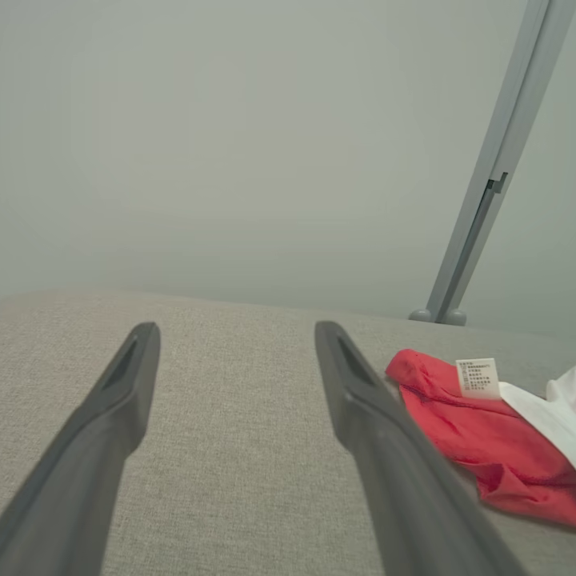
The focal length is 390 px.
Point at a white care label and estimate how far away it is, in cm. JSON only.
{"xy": [478, 373], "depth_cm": 28.5}
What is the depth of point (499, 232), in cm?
68.4
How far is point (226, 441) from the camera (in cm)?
27.1
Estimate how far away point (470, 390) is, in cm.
28.8
